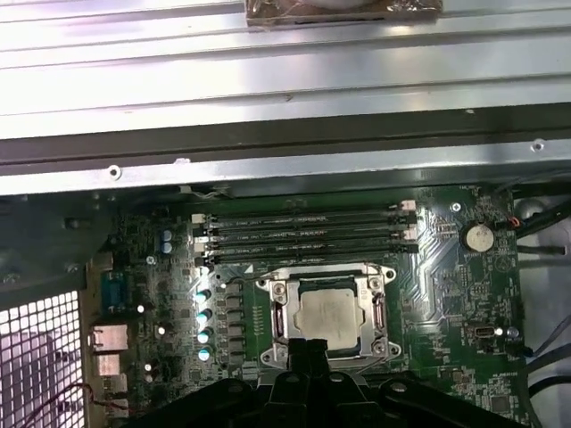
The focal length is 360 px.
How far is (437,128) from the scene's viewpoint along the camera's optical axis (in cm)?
11.3

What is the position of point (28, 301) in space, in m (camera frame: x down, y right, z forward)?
(0.044, -0.134, 0.184)

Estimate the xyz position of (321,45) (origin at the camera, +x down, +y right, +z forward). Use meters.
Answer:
(-0.143, 0.032, 0.292)

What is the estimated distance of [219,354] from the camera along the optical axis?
260mm

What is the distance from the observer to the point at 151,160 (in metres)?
0.115

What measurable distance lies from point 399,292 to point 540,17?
0.252m

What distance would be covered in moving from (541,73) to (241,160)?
29.7 cm

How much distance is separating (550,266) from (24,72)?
1.489 ft

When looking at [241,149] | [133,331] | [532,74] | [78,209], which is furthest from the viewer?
[532,74]

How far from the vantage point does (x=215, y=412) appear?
99mm

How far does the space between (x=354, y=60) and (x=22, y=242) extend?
26.3cm

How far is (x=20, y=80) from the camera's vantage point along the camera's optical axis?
0.962 feet

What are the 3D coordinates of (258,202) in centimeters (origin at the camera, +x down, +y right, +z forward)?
(-1.1, -1.9, 26.2)

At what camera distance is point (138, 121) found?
0.966 feet

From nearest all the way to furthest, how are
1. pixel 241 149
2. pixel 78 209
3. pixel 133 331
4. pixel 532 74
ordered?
pixel 241 149, pixel 78 209, pixel 133 331, pixel 532 74

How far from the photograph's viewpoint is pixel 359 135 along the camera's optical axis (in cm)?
11.3

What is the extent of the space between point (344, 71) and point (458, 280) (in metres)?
0.187

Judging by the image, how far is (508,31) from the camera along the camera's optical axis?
0.942ft

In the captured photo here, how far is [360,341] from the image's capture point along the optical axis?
25.2 cm

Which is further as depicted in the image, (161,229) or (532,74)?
(532,74)

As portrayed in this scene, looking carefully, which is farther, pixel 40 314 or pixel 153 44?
pixel 153 44

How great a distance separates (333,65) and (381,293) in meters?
0.187

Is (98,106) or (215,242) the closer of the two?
(215,242)
